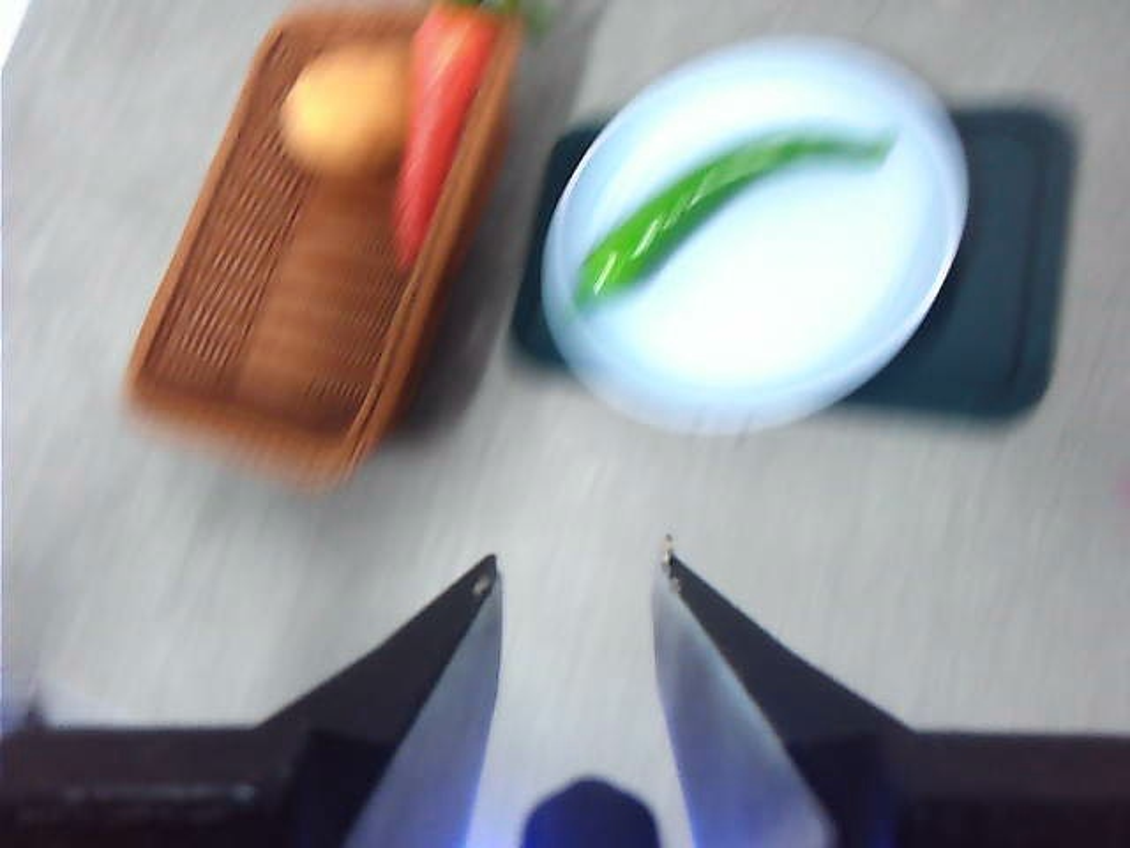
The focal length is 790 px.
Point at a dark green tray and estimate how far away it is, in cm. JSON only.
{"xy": [979, 354], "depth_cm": 35.2}
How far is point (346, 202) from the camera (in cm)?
51.6
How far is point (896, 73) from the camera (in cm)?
40.4
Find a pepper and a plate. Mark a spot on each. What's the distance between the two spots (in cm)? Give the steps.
Pepper: at (654, 230), depth ~ 39.8 cm
Plate: at (809, 278), depth ~ 38.8 cm
Offset in the image plane ~ 7.9 cm
Depth offset = 39.8 - 38.8 = 1.0 cm
Distance = sqrt(offset in the image plane**2 + depth offset**2) = sqrt(7.9**2 + 1.0**2) = 8.0 cm
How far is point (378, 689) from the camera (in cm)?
8.6
